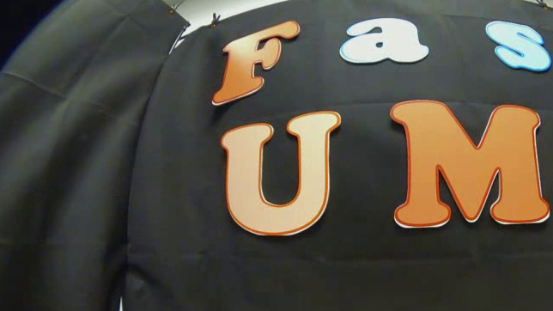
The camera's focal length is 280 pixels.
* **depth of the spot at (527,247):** 14.4 in
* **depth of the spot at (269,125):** 27.7 in
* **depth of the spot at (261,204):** 24.9 in
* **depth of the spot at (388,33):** 26.3 in
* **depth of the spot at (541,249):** 13.8 in
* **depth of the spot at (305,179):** 23.7 in
